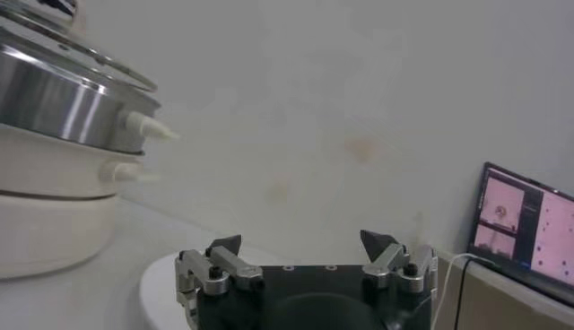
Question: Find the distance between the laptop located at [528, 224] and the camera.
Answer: Approx. 776 millimeters

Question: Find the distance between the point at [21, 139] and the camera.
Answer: Approx. 255 millimeters

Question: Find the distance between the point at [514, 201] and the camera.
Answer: Approx. 783 millimeters

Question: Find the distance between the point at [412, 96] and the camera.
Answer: Approx. 769 millimeters

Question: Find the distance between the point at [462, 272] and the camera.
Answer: Approx. 584 millimeters

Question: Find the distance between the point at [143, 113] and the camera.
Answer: Approx. 355 millimeters

